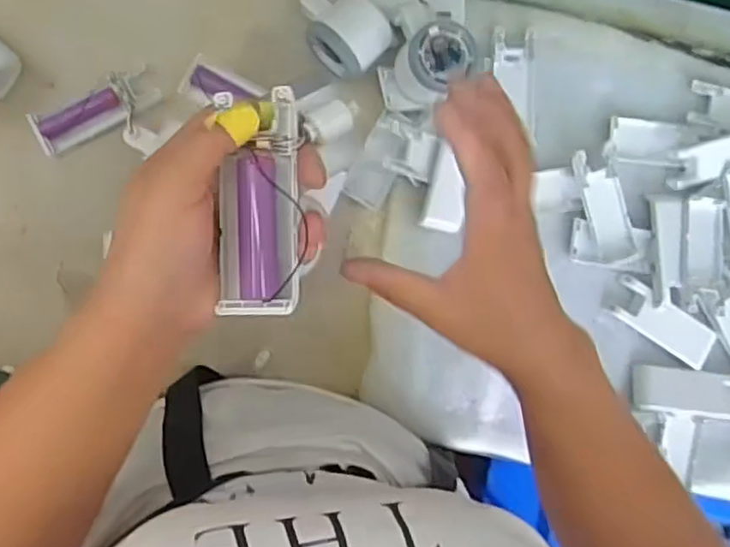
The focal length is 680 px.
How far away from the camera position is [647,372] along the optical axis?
639 mm

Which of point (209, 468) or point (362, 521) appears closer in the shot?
point (362, 521)

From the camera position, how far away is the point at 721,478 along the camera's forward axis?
658mm

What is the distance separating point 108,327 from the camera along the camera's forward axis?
29.4cm

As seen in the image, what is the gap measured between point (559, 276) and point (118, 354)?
434 mm

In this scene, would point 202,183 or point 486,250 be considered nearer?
point 202,183

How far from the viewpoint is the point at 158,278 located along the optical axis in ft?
0.968

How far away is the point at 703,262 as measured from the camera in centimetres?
62.9

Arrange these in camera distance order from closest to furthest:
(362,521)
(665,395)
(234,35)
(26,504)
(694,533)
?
(362,521) → (26,504) → (694,533) → (234,35) → (665,395)

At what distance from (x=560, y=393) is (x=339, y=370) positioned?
0.262 metres

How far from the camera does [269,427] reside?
1.437ft

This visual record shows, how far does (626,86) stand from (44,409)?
539 mm

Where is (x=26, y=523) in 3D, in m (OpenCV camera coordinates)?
(-0.152, 0.111, 0.311)

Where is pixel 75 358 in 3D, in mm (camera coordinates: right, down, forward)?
(-126, 36, 296)

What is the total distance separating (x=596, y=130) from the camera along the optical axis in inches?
24.23

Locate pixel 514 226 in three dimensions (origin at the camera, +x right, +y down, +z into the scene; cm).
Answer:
(7.2, -2.4, 33.4)

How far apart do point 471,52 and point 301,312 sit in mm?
260

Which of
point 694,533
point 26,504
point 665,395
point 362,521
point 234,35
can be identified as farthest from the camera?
point 665,395

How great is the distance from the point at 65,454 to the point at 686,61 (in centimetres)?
60.0

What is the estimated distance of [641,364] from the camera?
2.086ft

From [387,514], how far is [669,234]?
1.486ft

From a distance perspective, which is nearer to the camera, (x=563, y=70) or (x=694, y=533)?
(x=694, y=533)

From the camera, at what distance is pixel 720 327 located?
63.7cm
